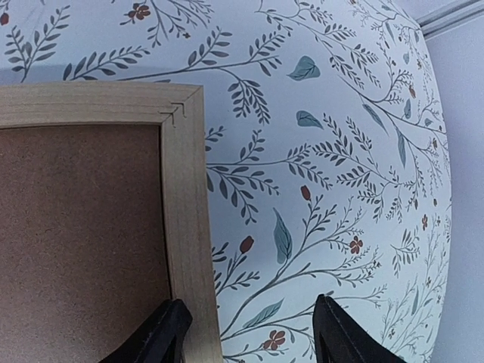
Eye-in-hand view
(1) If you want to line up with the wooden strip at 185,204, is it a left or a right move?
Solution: Left
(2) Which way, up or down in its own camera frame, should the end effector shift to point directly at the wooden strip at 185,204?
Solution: Up
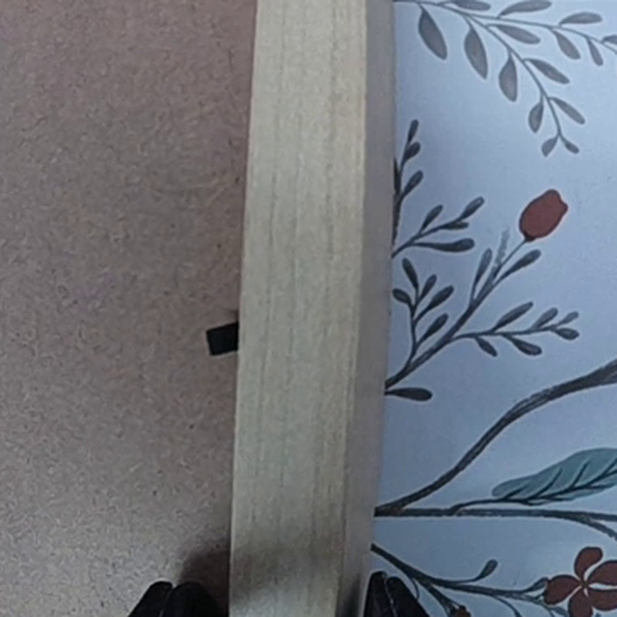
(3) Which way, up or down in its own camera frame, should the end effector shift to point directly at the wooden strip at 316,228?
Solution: Up
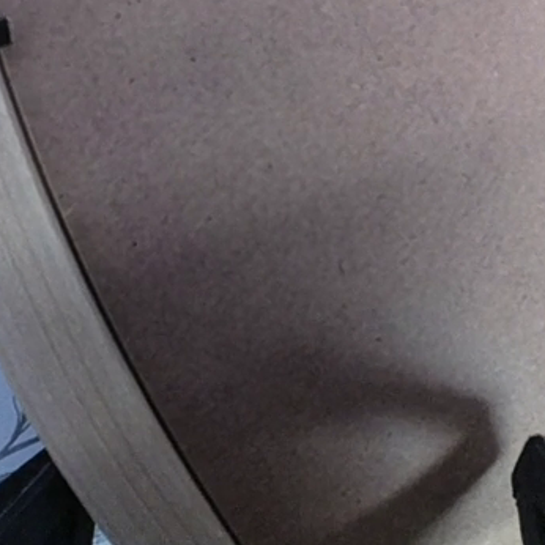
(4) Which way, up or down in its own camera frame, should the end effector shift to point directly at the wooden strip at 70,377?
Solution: Up
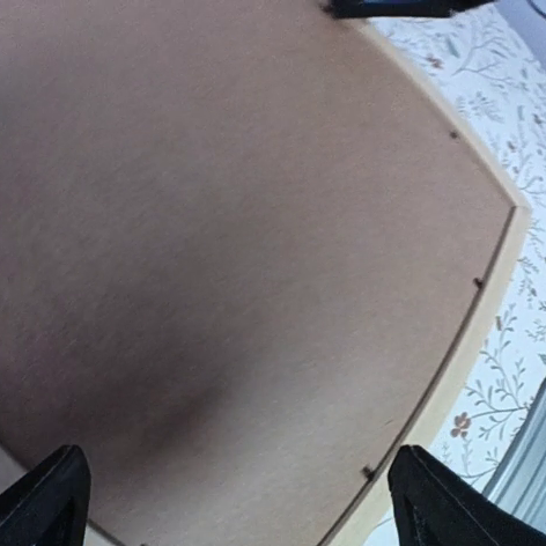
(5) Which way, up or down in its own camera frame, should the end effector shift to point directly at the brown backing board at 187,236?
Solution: Up
